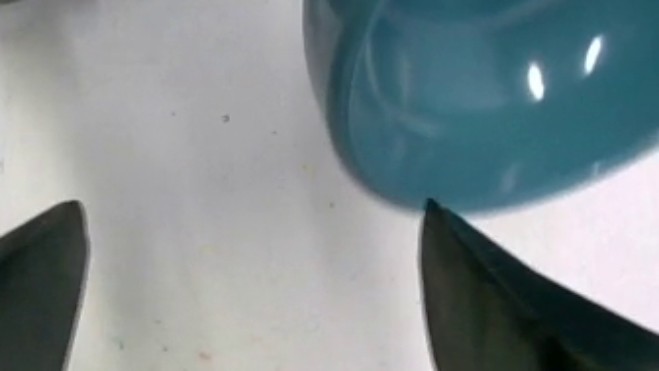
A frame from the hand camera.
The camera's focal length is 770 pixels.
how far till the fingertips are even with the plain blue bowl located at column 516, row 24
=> 51 mm
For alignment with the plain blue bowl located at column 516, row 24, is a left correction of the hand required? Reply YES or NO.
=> NO
